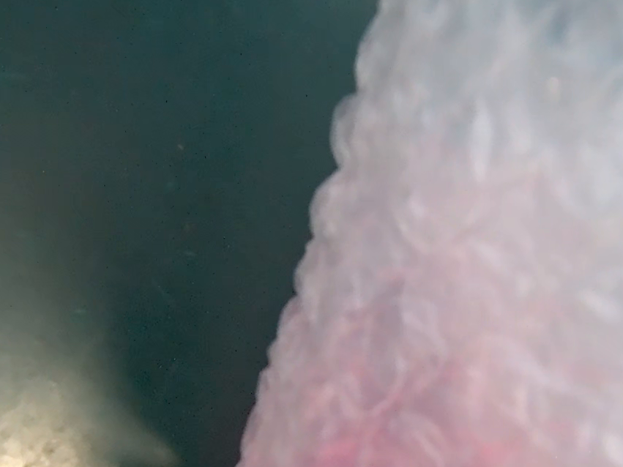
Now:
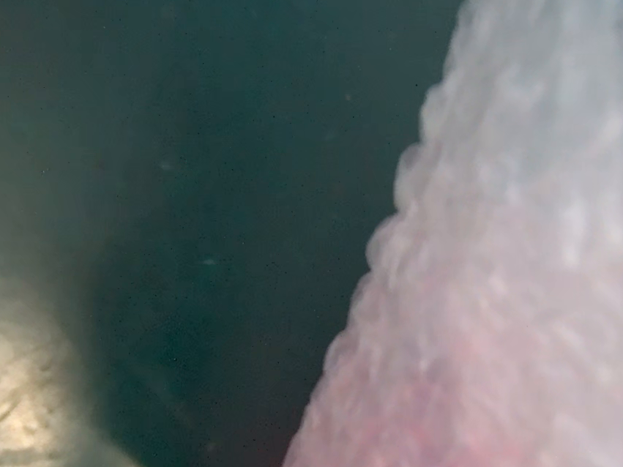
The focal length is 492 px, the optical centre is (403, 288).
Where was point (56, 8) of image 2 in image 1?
out of view
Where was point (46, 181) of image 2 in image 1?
out of view
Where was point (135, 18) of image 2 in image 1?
out of view
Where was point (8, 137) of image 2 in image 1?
out of view
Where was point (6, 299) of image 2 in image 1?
out of view
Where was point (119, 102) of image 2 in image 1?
out of view
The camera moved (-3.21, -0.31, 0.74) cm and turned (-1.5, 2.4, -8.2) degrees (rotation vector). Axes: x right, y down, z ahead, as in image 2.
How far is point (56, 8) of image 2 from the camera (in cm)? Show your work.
In image 1: out of view, so can't triangulate
Depth by eye ≈ 6.5 cm
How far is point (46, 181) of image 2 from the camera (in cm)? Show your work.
In image 1: out of view, so can't triangulate
Depth by eye ≈ 7.1 cm
